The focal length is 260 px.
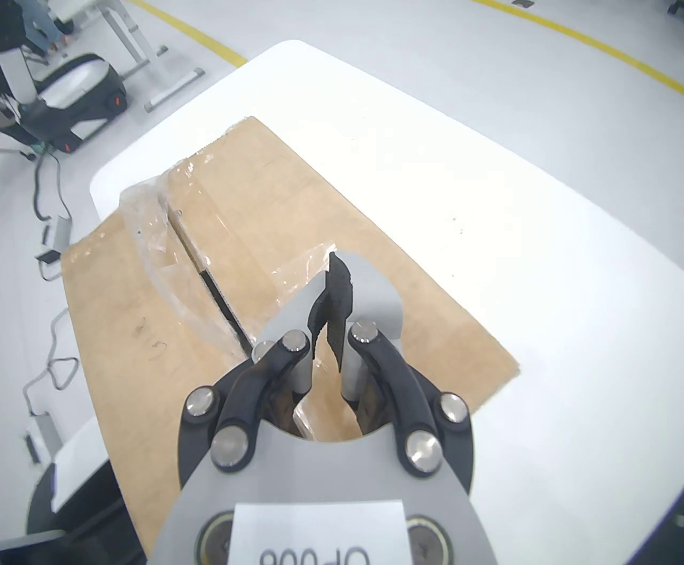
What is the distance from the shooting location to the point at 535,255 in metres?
0.313

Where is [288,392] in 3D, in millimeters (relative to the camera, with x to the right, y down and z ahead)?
(-14, 38, 83)

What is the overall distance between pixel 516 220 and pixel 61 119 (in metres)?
2.470

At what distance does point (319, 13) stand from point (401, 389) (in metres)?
2.604

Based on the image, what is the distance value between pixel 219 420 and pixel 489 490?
0.319 metres

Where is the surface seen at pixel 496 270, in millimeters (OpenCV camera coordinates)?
(210, -8, 316)

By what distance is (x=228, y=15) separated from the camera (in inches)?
78.33

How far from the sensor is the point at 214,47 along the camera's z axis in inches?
71.34

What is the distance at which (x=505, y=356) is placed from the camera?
0.138 m

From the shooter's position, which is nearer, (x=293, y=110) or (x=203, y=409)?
(x=203, y=409)

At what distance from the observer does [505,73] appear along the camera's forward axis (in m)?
1.253

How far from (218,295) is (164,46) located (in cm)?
291.8

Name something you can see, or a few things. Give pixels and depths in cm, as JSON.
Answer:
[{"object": "cardboard box", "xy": [133, 300], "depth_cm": 20.0}]

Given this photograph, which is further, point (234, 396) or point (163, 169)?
point (163, 169)

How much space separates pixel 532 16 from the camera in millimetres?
1390

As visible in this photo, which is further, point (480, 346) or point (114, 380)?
point (114, 380)

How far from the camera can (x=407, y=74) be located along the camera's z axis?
136.4 centimetres

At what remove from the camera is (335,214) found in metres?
0.195
